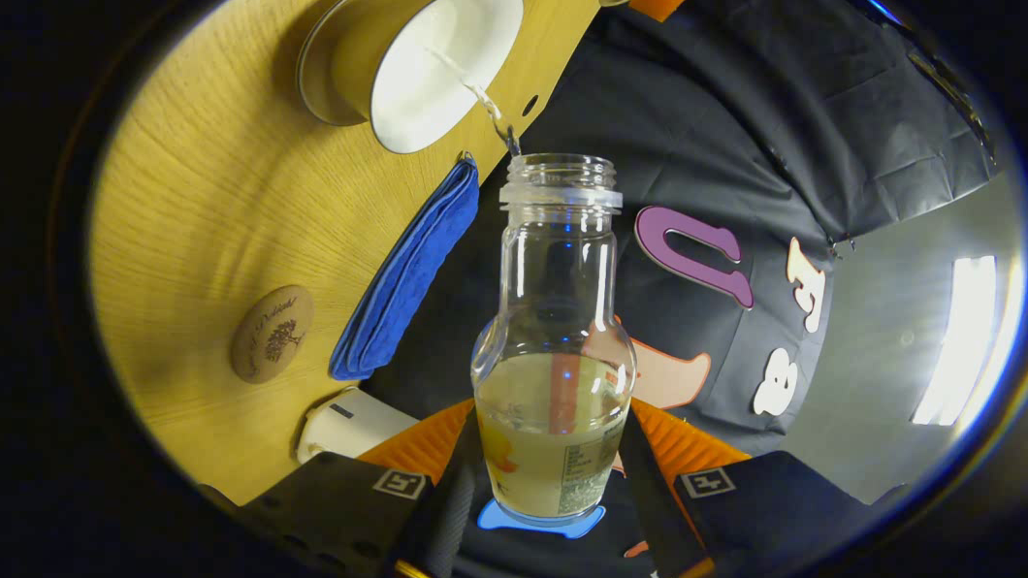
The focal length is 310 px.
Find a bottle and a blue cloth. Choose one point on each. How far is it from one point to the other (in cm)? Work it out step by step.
Bottle: at (552, 353), depth: about 9.4 cm
Blue cloth: at (393, 297), depth: about 34.7 cm
Gap across the image: about 20.2 cm
Depth gap = 34.7 - 9.4 = 25.3 cm
Straight-line distance = sqrt(gap across the image^2 + depth gap^2) = sqrt(20.2^2 + 25.3^2) = 32.4 cm
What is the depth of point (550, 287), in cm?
9.7
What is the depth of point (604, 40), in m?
0.660
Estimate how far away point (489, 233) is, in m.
0.603
